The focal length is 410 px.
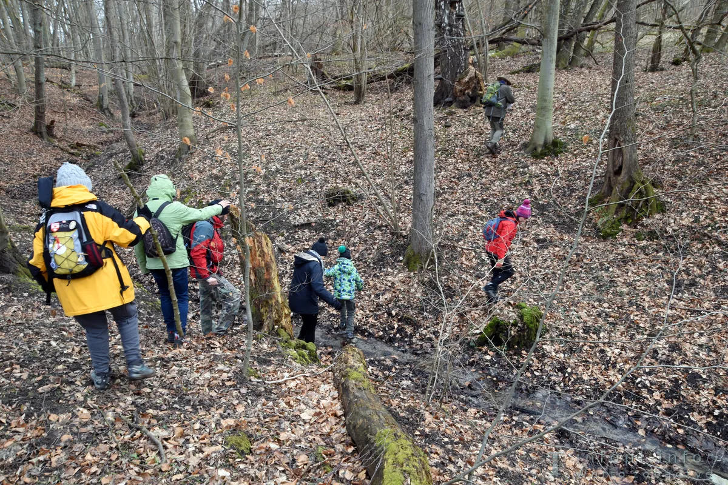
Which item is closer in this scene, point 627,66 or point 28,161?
point 627,66

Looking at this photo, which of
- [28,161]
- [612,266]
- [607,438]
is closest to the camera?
[607,438]

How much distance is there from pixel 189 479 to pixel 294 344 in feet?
9.95

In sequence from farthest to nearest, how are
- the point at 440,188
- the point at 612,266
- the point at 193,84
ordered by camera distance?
the point at 193,84 > the point at 440,188 > the point at 612,266

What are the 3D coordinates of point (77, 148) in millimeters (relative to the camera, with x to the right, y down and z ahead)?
(-11994, -3930, 17125)

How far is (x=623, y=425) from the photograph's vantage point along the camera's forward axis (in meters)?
5.18

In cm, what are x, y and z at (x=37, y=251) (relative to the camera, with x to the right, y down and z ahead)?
(-268, 7, 336)

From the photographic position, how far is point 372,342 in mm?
7109

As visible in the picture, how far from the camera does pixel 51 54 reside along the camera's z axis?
11.7 ft

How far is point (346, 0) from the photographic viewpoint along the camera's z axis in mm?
14266

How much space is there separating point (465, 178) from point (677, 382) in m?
6.59

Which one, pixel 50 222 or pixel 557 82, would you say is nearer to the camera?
pixel 50 222

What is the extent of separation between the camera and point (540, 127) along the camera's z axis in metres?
10.8

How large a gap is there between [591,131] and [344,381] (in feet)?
32.4

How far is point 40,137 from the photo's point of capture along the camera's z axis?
53.4 feet

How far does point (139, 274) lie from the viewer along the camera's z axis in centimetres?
909

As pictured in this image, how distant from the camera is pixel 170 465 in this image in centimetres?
313

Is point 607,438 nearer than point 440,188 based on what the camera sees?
Yes

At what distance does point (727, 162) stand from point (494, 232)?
5.62m

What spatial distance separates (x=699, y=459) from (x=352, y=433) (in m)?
4.10

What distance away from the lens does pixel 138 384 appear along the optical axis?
395 cm

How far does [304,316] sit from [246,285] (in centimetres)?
229

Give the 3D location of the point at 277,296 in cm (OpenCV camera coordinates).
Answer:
(-137, 86, 648)
